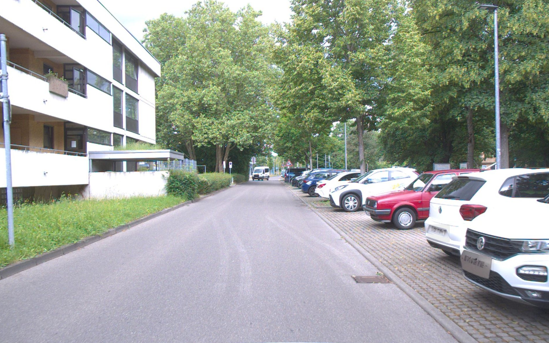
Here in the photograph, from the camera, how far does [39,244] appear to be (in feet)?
27.8

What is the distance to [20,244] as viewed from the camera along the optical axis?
8.02 meters

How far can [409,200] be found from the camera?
11.9m

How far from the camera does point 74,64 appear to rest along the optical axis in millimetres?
22882

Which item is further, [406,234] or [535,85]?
[535,85]

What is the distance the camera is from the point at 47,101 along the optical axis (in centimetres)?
1884

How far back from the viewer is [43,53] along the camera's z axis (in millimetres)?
20521

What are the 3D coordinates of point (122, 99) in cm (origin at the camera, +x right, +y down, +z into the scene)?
(-974, -439, 3022)

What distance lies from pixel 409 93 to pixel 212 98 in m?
36.5

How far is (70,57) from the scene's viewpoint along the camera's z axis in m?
21.0

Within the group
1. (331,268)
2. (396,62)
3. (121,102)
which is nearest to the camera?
(331,268)

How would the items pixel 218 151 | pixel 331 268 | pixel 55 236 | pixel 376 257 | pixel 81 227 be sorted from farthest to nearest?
pixel 218 151 → pixel 81 227 → pixel 55 236 → pixel 376 257 → pixel 331 268

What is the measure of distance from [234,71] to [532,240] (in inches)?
1939

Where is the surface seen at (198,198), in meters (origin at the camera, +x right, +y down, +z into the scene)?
(-4.17, 1.39, 25.71)

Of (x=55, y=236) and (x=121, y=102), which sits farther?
(x=121, y=102)

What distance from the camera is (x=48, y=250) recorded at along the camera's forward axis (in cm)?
836

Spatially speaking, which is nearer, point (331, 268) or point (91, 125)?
point (331, 268)

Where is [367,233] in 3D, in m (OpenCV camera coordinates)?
(2.26, 1.44, 11.40)

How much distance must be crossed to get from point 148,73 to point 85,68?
13990mm

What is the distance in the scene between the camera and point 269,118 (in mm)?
53673

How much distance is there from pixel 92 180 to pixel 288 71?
10998 mm

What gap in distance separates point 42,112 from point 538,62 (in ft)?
69.0

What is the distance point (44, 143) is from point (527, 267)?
22127 mm
